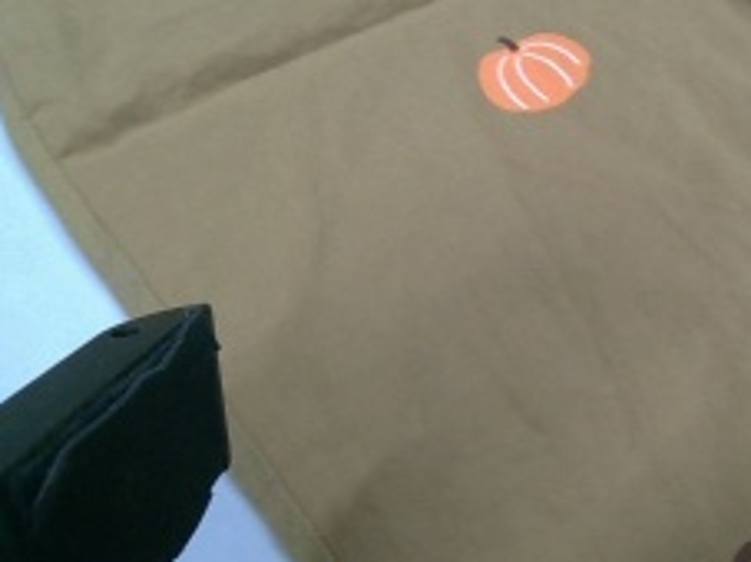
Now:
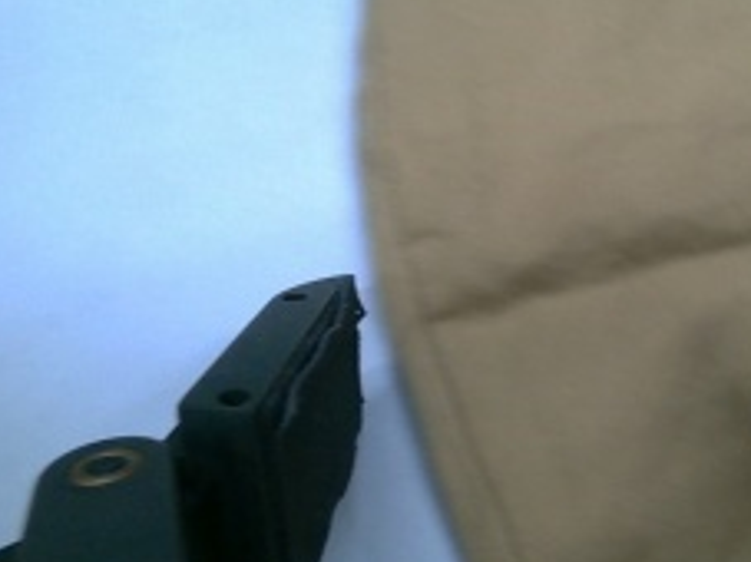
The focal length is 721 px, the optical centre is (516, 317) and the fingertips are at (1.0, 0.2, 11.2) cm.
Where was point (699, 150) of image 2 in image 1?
[244, 7]
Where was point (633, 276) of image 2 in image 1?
[205, 100]
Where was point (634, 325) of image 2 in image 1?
[213, 126]
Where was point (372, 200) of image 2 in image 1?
[1, 98]
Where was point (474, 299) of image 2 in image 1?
[88, 136]
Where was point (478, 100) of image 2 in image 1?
[72, 14]
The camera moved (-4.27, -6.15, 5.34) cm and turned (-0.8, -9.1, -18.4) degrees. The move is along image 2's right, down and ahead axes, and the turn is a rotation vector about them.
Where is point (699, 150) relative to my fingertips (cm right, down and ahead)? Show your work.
In image 1: (244, 7)
Lens distortion: small
With the camera's turn undone = (244, 7) rotated by (0.8, 9.1, 18.4) degrees = (473, -44)
Disparity in x = 473 - 699 = -226 px
Pixels from centre = 473 - 516 = -43 px
Depth = (focal length * move right - pixels from centre * move ahead) / disparity = (721 * (-4.27) - (-43) * 5.34) / (-226) = (-3078.67 - (-229.62)) / (-226) = -2849.05 / (-226) = 12.6 cm
Right of the camera = (x - centre x) * depth / focal length = (699 - 516) * 12.6 / 721 = 3.2 cm
Down from the camera = (y - centre y) * depth / focal length = (150 - 317) * 12.6 / 721 = -2.9 cm
Offset = (right, down, depth) - fingertips = (3.2, -2.9, 12.6) - (1.0, 0.2, 11.2) = (2.2, -3.1, 1.4) cm
Between the fingers? no
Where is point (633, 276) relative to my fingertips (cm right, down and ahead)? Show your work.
In image 1: (205, 100)
Lens distortion: small
With the camera's turn undone = (205, 100) rotated by (0.8, 9.1, 18.4) degrees = (411, 33)
Disparity in y = 33 - 276 = -243 px
Pixels from centre = 33 - 317 = -284 px
Depth = (focal length * move down - pixels from centre * move ahead) / disparity = (721 * (-6.15) - (-284) * 5.34) / (-243) = (-4434.15 - (-1516.56)) / (-243) = -2917.59 / (-243) = 12.0 cm
Right of the camera = (x - centre x) * depth / focal length = (633 - 516) * 12.0 / 721 = 1.9 cm
Down from the camera = (y - centre y) * depth / focal length = (276 - 317) * 12.0 / 721 = -0.7 cm
Offset = (right, down, depth) - fingertips = (1.9, -0.7, 12.0) - (1.0, 0.2, 11.2) = (0.9, -0.9, 0.8) cm
Between the fingers? maybe
